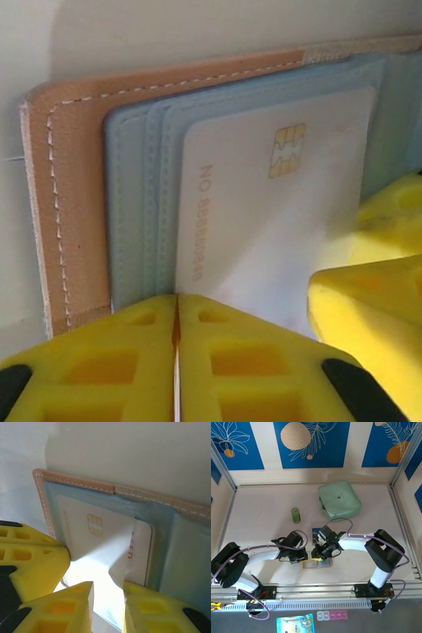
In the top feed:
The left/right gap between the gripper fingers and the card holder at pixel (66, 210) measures 1.8 centimetres to the left.
